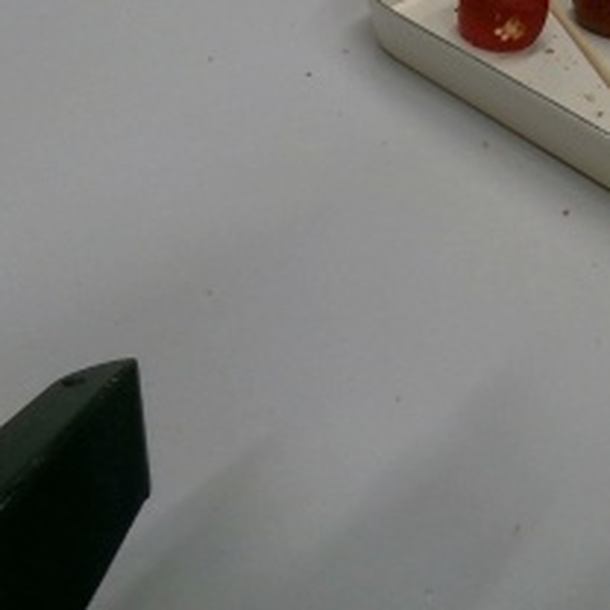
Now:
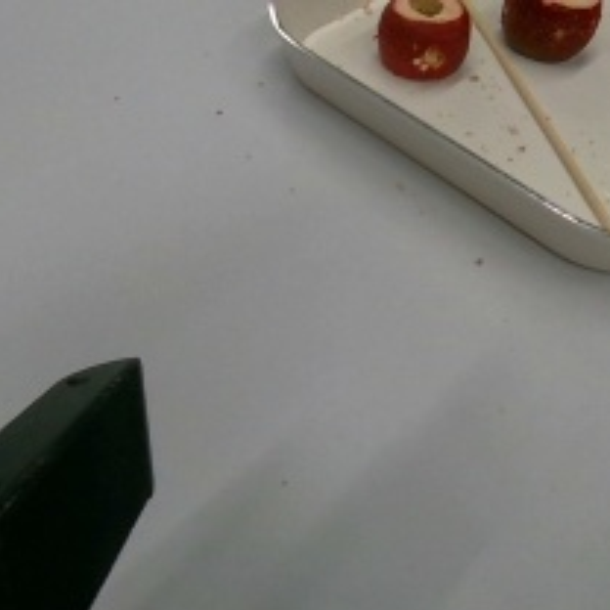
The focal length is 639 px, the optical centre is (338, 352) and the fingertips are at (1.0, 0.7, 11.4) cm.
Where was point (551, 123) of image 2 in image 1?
out of view
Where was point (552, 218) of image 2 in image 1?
out of view
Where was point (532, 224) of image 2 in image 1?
out of view
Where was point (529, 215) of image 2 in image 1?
out of view
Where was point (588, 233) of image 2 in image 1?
out of view
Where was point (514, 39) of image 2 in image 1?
[587, 16]
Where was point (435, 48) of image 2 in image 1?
[516, 18]
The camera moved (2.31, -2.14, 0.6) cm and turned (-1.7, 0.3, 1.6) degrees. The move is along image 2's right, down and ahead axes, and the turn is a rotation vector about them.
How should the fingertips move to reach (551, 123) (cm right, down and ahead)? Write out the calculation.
Match in image 1: out of view, so can't triangulate
Depth ≈ 19.5 cm
Right of the camera = (x - centre x) × depth / focal length = (551 - 338) × 19.5 / 639 = 6.5 cm
Down from the camera = (y - centre y) × depth / focal length = (123 - 352) × 19.5 / 639 = -7.0 cm
Offset = (right, down, depth) - fingertips = (6.5, -7.0, 19.5) - (1.0, 0.7, 11.4) = (5.5, -7.7, 8.1) cm
Between the fingers? no
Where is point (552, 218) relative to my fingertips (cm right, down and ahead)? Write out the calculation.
Match in image 1: out of view, so can't triangulate
Depth ≈ 15.3 cm
Right of the camera = (x - centre x) × depth / focal length = (552 - 338) × 15.3 / 639 = 5.1 cm
Down from the camera = (y - centre y) × depth / focal length = (218 - 352) × 15.3 / 639 = -3.2 cm
Offset = (right, down, depth) - fingertips = (5.1, -3.2, 15.3) - (1.0, 0.7, 11.4) = (4.1, -3.9, 3.9) cm
Between the fingers? no
